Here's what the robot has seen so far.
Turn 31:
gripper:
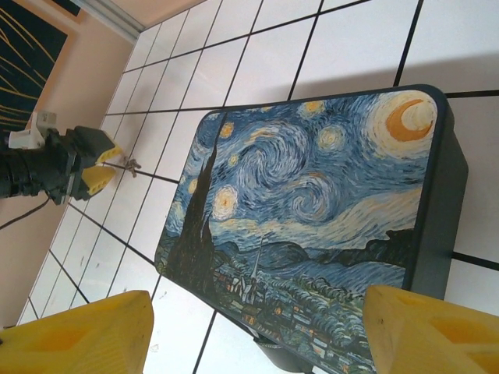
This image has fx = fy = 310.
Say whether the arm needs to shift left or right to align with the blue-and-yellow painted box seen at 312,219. right
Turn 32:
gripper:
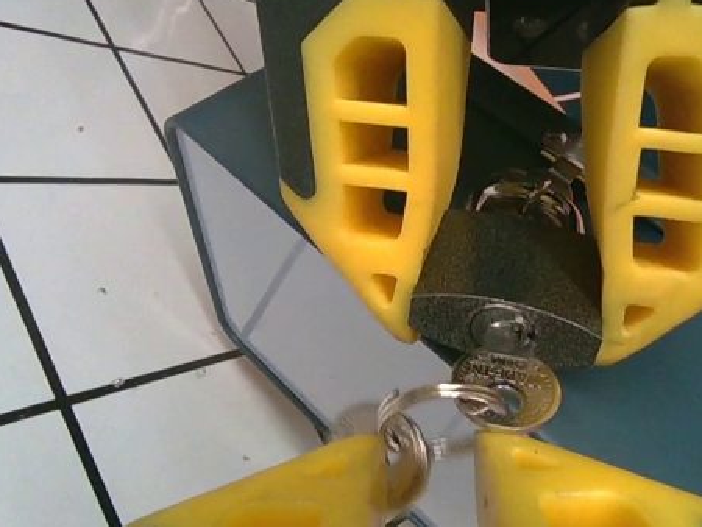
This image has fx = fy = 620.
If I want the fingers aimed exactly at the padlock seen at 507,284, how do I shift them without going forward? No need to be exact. right: 13mm / up: 20mm
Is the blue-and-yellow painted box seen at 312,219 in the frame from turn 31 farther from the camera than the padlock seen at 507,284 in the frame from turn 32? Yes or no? yes
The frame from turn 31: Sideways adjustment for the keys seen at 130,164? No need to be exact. left: 192mm
